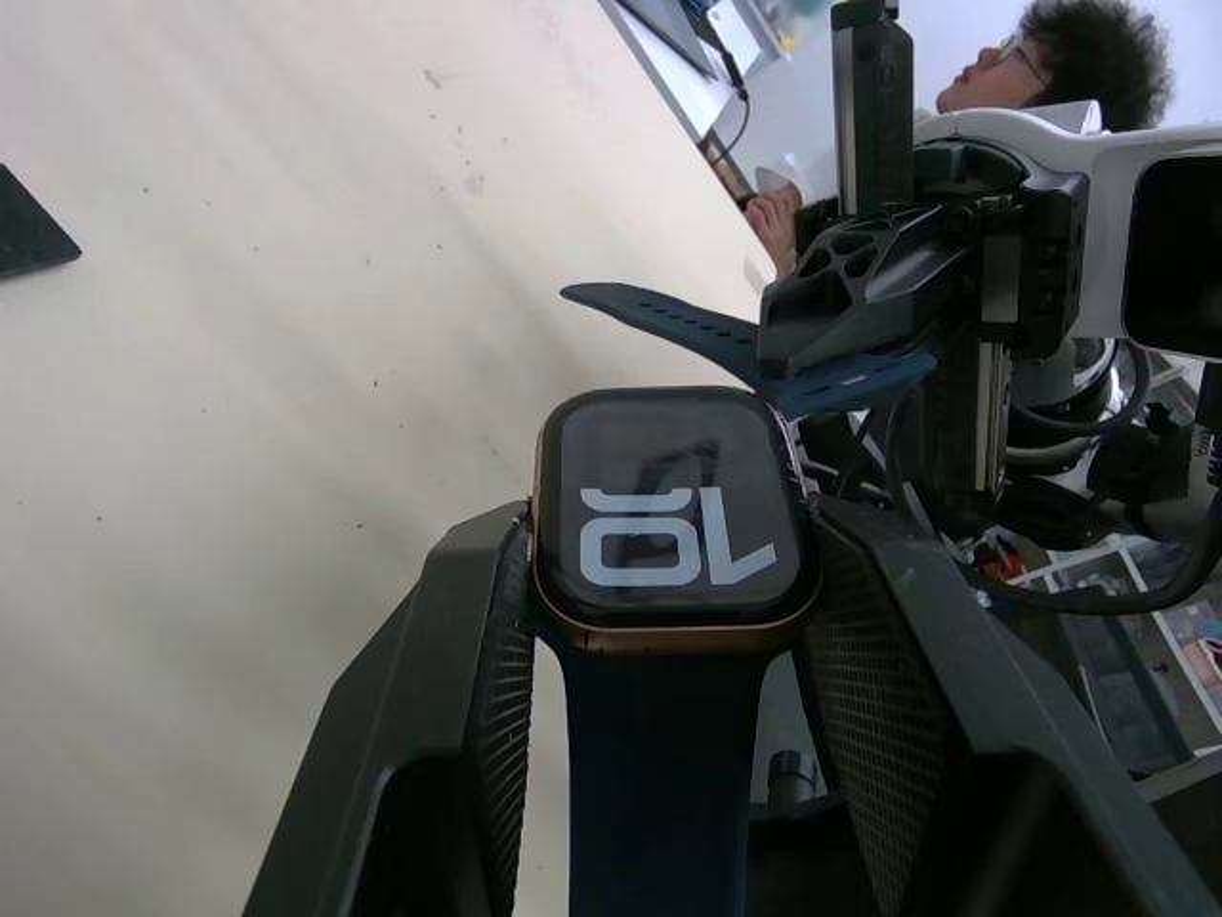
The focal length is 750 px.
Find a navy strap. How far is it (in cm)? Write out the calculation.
Position in the image: (659, 725)
Edges: (571, 780), (748, 793)
Size in the image = sqrt((748 - 571)**2 + (793 - 780)**2) = 177 px
Physical size ~ 2.1 cm
Distance from the camera = focal length * physical size / size in the image = 750 * 2.1 / 177 = 8.9 cm
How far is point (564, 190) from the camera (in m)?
0.35
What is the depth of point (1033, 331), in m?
0.16
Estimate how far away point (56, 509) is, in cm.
12.5
